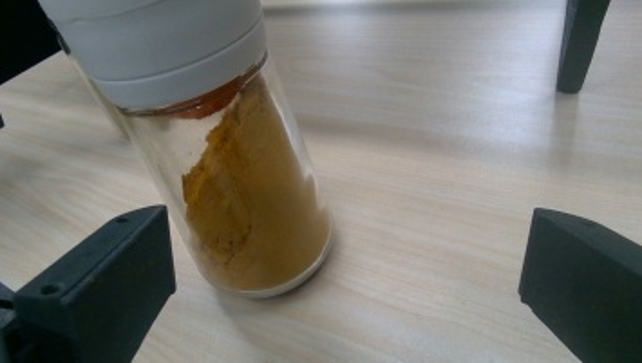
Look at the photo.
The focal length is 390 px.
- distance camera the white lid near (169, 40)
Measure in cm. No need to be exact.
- approximately 9 centimetres
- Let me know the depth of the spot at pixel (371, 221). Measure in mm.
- approximately 182 millimetres
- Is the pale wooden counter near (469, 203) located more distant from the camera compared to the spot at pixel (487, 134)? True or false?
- false
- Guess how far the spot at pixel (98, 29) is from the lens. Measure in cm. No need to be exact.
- approximately 8 centimetres
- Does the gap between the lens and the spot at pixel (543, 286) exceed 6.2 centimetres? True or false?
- true
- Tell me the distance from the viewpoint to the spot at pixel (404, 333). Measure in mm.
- approximately 140 millimetres
